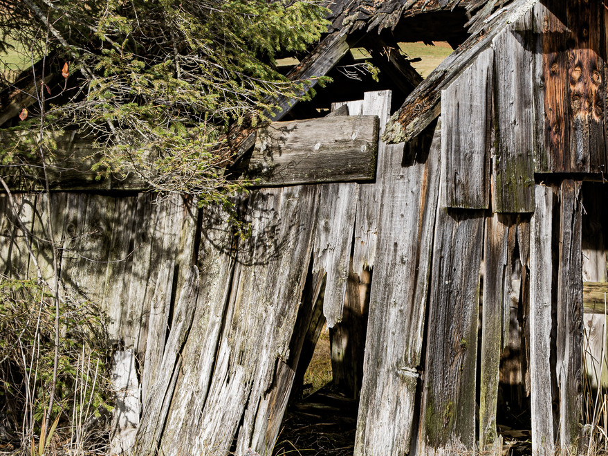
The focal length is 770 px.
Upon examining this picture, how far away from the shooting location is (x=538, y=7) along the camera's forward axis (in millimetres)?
5161

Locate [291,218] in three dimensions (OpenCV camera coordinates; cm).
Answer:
(-9, -8, 586)

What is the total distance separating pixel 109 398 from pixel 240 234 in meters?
1.84

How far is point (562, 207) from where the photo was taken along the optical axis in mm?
5325

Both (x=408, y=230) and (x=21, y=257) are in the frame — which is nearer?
(x=408, y=230)

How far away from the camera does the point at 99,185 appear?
6.64m

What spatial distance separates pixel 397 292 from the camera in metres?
5.22

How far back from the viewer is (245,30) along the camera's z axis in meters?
5.57

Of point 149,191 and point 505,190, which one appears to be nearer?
point 505,190

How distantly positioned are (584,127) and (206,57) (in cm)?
291

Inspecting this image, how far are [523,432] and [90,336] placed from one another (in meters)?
3.99

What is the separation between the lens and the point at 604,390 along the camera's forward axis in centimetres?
792

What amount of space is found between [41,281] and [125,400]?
1.18 m

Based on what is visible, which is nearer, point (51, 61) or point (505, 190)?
point (505, 190)

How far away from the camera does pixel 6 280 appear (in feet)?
18.6

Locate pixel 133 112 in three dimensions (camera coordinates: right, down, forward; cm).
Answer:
(-112, -77, 517)

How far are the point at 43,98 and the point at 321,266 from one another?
2754mm

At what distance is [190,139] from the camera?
5271 millimetres

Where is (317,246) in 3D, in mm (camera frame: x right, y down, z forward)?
(102, 134, 5706)

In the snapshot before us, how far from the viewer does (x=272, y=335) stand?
19.0 feet

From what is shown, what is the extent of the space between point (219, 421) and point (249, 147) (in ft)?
6.75
